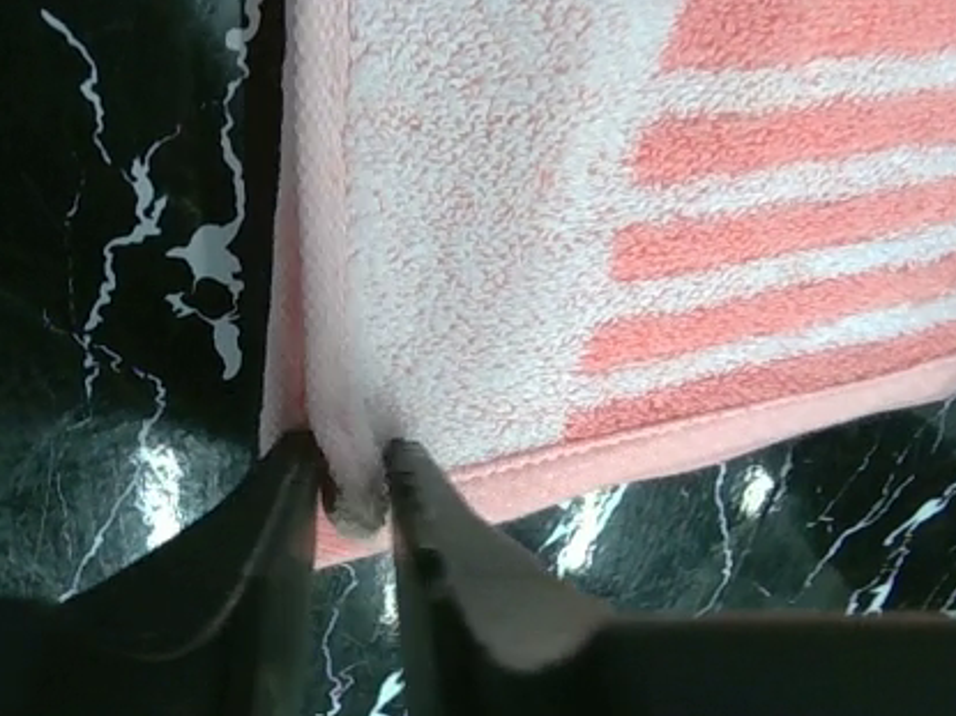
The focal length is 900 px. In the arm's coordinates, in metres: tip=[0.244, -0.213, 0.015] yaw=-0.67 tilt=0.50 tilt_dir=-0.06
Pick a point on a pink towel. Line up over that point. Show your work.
Pink towel: at (689, 84)
Going straight down, the gripper lands at: (342, 454)
Offset right in the image ≈ 0.059 m
Offset up in the image ≈ 0.057 m
Image right, in the arm's axes = (cos(yaw), sin(yaw)) = (cos(-0.67), sin(-0.67)) = (0.784, -0.621)
Image up, in the arm's axes = (-sin(yaw), cos(yaw)) = (0.621, 0.784)
Move = offset right · image right + offset up · image up = 0.059 · (0.784, -0.621) + 0.057 · (0.621, 0.784) = (0.082, 0.008) m
New position = tip + move = (0.244, -0.213) + (0.082, 0.008) = (0.326, -0.205) m
Distance to move = √(0.082² + 0.008²) = 0.082 m
Already lined up (within 0.02 m)? 0.082 ≥ 0.02, so no
